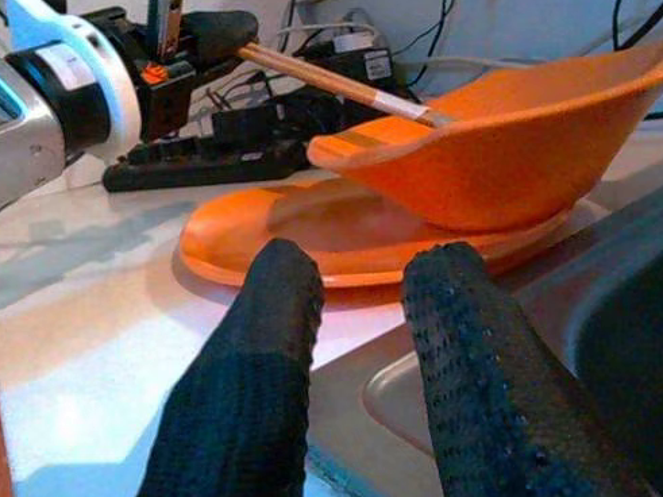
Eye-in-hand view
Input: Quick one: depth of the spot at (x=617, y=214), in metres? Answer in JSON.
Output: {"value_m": 0.283}
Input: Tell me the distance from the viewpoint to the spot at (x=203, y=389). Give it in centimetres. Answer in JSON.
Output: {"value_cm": 6.6}
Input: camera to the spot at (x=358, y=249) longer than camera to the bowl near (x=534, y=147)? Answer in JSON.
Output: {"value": true}
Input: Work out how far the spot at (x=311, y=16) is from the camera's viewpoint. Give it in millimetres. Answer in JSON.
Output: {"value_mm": 908}
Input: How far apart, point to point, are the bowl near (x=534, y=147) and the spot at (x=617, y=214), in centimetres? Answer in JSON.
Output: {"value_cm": 11.3}
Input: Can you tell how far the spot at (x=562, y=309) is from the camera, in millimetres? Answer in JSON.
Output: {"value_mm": 204}
